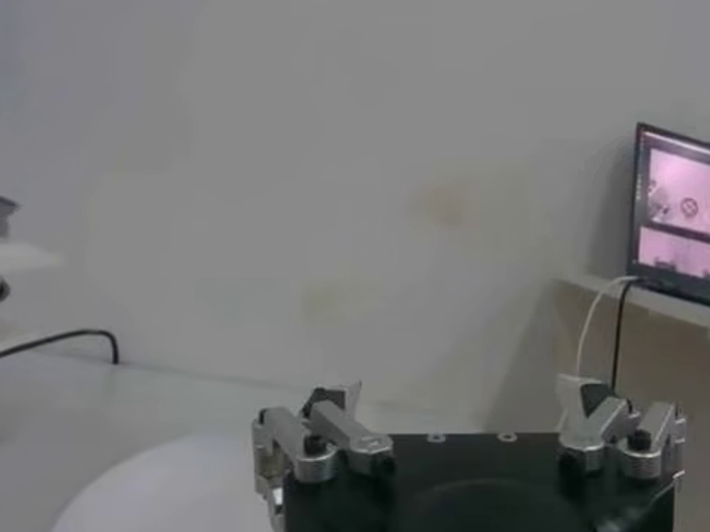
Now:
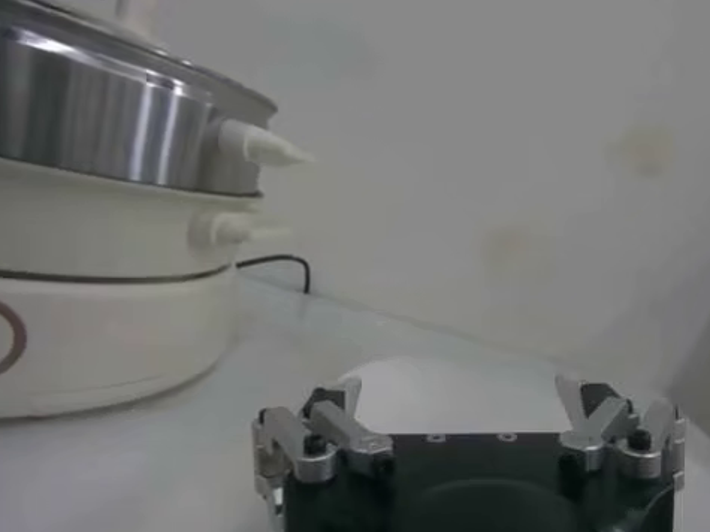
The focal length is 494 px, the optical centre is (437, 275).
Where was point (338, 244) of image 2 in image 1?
[147, 312]
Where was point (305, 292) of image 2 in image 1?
[114, 362]
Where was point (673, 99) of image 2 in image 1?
[464, 159]
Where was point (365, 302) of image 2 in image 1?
[181, 368]
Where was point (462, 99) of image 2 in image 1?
[266, 163]
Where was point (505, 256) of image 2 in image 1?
[322, 311]
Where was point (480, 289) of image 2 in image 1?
[300, 344]
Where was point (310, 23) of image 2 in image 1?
[98, 88]
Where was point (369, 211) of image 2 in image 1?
[179, 276]
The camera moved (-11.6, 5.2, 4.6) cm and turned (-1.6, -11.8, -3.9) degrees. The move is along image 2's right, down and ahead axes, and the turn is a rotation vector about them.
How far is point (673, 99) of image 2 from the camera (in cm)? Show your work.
In image 1: (464, 159)
Lens distortion: small
Corrected for the turn = (464, 159) rotated by (1.6, 11.8, 3.9) degrees = (578, 146)
Disparity in x = 578 - 673 = -95 px
Pixels from centre = 578 - 437 = 141 px
Depth = (focal length * move right - pixels from centre * move ahead) / disparity = (494 * (-11.6) - 141 * 4.6) / (-95) = (-5730.4 - 648.6) / (-95) = -6379 / (-95) = 67.1 cm
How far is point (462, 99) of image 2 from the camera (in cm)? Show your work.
In image 1: (266, 163)
Lens distortion: small
Corrected for the turn = (266, 163) rotated by (1.6, 11.8, 3.9) degrees = (381, 146)
Disparity in x = 381 - 462 = -81 px
Pixels from centre = 381 - 437 = -56 px
Depth = (focal length * move right - pixels from centre * move ahead) / disparity = (494 * (-11.6) - (-56) * 4.6) / (-81) = (-5730.4 - (-257.6)) / (-81) = -5472.8 / (-81) = 67.6 cm
